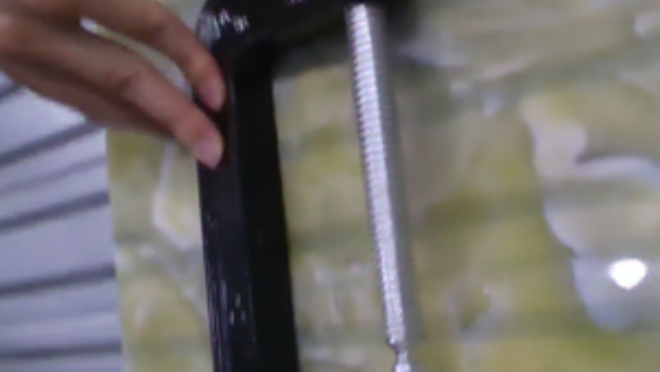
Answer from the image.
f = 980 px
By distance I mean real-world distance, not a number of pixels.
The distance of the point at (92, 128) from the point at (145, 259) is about 3.3 inches.
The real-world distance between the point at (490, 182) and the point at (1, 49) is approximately 7.6 inches.
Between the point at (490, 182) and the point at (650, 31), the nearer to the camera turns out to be the point at (650, 31).
